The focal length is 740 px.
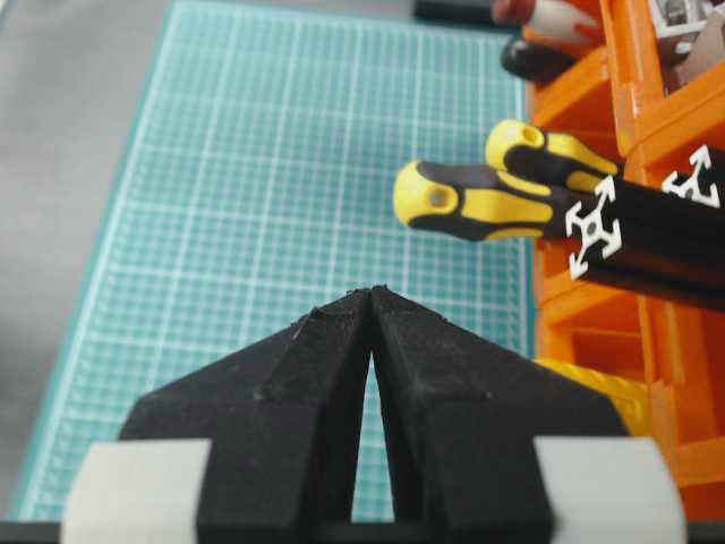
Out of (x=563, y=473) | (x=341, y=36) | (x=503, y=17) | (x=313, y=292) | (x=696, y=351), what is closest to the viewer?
(x=563, y=473)

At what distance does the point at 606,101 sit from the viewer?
327 mm

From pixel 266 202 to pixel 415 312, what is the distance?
1.236ft

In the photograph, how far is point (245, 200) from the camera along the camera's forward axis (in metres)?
0.494

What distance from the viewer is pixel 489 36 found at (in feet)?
1.876

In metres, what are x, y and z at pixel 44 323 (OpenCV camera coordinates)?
(-0.192, 0.025, 0.451)

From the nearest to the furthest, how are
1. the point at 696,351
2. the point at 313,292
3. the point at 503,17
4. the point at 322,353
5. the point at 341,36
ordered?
1. the point at 322,353
2. the point at 696,351
3. the point at 503,17
4. the point at 313,292
5. the point at 341,36

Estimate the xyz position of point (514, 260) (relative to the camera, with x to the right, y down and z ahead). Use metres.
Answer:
(0.102, -0.015, 0.481)

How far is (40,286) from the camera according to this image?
0.460 m

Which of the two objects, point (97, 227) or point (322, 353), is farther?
point (97, 227)

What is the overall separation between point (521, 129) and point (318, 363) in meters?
0.237

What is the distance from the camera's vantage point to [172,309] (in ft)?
1.496

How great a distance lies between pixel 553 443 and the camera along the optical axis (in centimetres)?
8.0

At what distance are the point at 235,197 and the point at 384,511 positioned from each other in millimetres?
225

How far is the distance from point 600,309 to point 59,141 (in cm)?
38.6

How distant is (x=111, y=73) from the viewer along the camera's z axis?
534mm

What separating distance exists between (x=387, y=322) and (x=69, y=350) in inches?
14.33

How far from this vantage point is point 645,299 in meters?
0.205

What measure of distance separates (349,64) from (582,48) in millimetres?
225

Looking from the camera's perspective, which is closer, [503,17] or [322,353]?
[322,353]

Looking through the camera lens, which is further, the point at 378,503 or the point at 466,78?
the point at 466,78

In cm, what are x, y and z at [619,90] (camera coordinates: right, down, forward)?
(8.7, -6.5, 24.6)

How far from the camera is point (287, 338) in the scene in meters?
0.109
